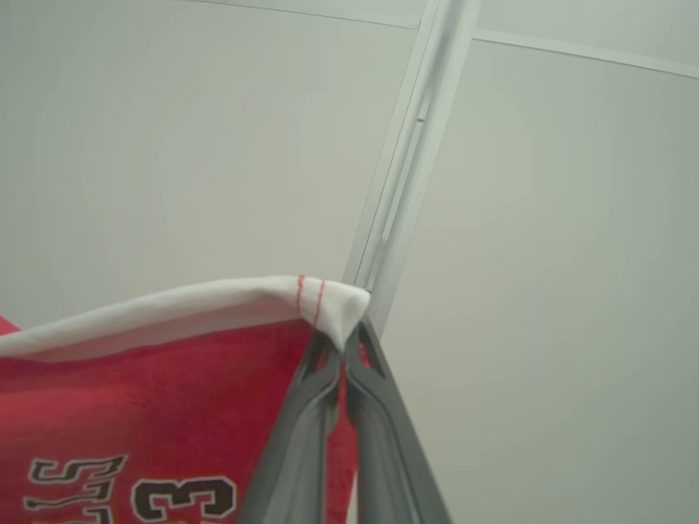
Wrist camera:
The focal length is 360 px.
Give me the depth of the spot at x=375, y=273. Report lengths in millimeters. ~515 mm
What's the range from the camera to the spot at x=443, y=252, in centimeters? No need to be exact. ~50 cm
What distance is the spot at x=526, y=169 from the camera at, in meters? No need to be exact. ~0.50 m
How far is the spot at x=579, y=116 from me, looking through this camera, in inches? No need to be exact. ~20 in
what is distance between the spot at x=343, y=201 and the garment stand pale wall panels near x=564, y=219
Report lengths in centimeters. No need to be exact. ~30 cm
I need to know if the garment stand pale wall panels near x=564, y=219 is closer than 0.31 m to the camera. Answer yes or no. no
